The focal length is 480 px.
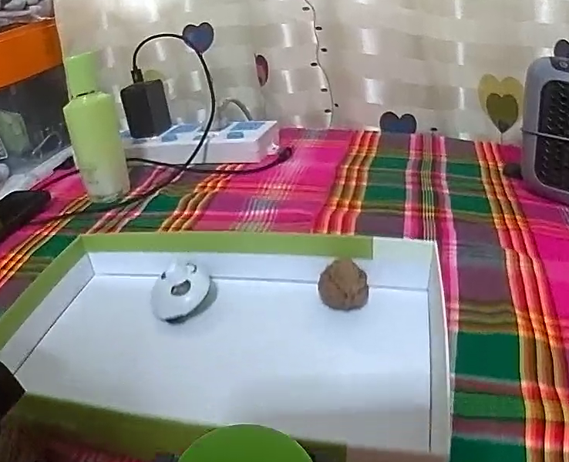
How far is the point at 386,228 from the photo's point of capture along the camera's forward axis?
0.35m

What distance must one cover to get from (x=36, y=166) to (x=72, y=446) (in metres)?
0.55

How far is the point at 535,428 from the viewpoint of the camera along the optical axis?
187 millimetres

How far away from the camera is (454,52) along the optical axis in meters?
0.53

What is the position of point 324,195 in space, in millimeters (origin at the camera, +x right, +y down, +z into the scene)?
(35, -32, 414)

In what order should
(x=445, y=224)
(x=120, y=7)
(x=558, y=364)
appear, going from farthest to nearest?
(x=120, y=7) → (x=445, y=224) → (x=558, y=364)

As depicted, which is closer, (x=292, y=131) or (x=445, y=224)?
(x=445, y=224)

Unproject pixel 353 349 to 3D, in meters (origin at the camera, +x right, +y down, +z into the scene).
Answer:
(0.037, 0.061, 0.244)

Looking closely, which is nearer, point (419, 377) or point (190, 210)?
point (419, 377)

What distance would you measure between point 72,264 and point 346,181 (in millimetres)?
252

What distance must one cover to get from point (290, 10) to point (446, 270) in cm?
40.1

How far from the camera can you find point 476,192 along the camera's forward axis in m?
0.41

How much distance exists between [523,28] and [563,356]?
0.43 m

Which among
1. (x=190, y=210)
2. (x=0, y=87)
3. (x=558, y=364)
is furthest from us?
(x=0, y=87)

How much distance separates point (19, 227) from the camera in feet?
1.41

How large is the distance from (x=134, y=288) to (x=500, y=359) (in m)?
0.23

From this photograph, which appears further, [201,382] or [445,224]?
[445,224]

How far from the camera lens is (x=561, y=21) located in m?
0.46

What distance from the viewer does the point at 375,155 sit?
19.55 inches

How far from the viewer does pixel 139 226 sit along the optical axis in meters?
0.40

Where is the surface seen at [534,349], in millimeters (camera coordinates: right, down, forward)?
(141, 57, 233)

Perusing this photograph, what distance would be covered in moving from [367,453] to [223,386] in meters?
0.10

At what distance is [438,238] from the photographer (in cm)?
33.6
